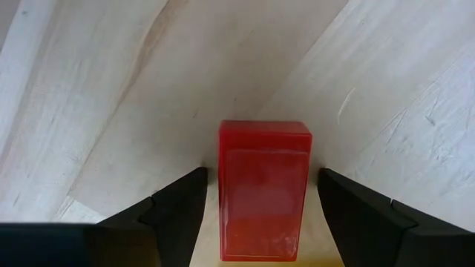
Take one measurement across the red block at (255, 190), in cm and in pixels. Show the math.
Actual span ≈ 3.1 cm
Opposite edges: (219, 190), (304, 192)
Span in the image = √((304 - 219)² + (192 - 190)²) = 85 px
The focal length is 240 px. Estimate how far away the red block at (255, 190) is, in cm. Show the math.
Depth = focal length × actual span / span in the image = 240 × 3.1 / 85 = 8.8 cm
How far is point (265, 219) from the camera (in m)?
0.090
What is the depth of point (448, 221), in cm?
10.6
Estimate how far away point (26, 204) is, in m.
0.106
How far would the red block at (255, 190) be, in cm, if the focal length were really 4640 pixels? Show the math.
Depth = focal length × actual span / span in the image = 4640 × 3.1 / 85 = 169.2 cm
